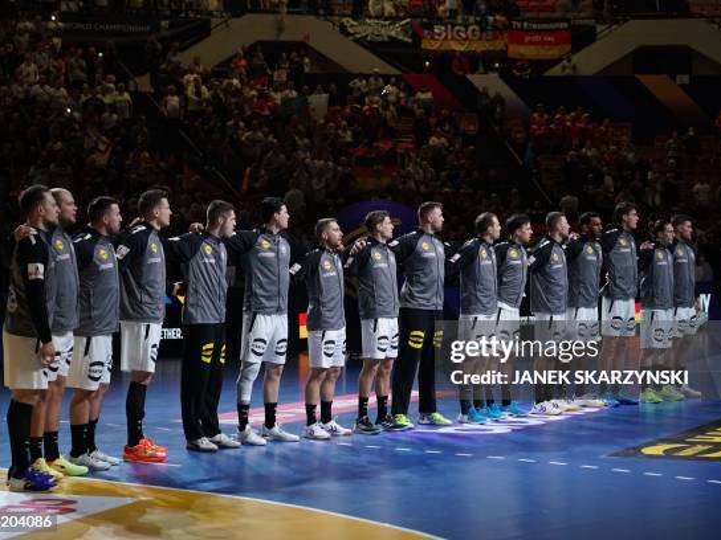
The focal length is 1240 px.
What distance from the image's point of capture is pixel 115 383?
17.3m

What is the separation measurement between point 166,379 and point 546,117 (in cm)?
1413

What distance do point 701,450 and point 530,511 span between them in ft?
10.9

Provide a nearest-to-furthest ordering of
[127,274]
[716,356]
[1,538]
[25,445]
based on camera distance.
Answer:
[1,538] → [25,445] → [127,274] → [716,356]

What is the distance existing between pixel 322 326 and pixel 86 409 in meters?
2.86

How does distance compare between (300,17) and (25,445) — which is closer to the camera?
(25,445)

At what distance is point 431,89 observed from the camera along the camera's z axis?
29420 millimetres

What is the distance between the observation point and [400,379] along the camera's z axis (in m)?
13.5

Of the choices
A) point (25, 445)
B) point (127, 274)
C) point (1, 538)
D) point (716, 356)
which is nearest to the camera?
point (1, 538)

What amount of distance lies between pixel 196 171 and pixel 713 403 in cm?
1344

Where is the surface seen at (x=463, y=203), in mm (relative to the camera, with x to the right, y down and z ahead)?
(2138, -1393, 25826)

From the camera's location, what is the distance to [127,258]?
37.1 ft

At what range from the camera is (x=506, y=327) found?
566 inches

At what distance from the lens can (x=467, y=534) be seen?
8.30 metres

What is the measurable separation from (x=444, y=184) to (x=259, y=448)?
14.9m

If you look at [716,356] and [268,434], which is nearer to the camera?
[268,434]

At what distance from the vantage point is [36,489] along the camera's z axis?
9682mm

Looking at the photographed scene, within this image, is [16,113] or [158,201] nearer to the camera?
[158,201]

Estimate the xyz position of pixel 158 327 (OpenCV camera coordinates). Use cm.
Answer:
(-187, 53, 1151)

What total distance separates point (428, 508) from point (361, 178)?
17.8m

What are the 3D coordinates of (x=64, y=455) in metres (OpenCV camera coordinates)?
(-2.68, 1.69, 11.24)

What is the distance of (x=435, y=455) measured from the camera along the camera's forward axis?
11.6 m

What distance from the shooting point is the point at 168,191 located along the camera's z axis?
2291 cm
